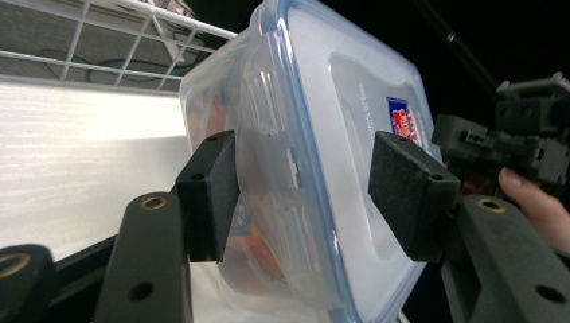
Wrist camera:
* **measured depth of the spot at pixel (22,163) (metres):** 0.281
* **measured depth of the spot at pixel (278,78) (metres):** 0.103
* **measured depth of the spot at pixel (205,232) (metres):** 0.081
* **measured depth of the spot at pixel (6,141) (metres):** 0.283
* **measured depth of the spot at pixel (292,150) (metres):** 0.102
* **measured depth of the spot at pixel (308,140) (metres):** 0.102
